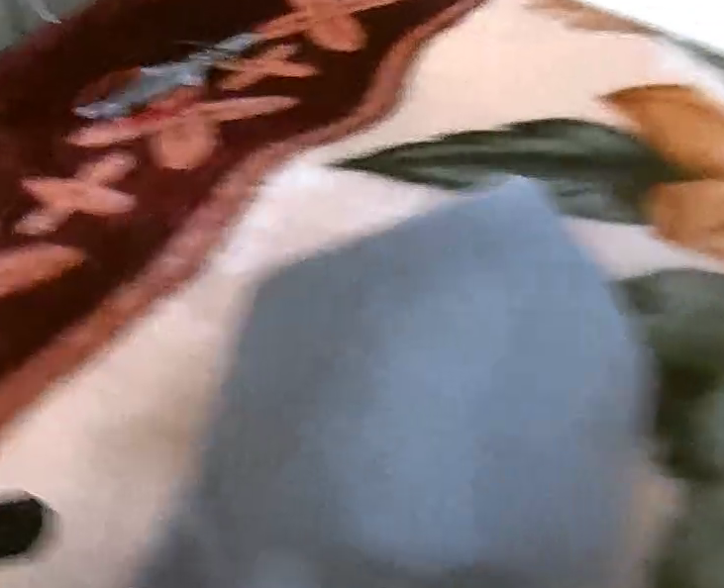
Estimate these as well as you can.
Prompt: How far from the camera would you say point [491, 565] is? In inches, please.
Response: 7 inches

Prompt: Is point [515, 204] or is point [249, 14] the farther one from the camera?
Response: point [249, 14]

Prompt: By what amount is point [283, 39] deeper than point [363, 245]? In inches, please.
Response: 11 inches

Prompt: Estimate how far from the lens point [334, 564] is. In inches, please.
Response: 8 inches

Prompt: Can you tell how far point [489, 23] is from the camera? In inches, please.
Response: 22 inches

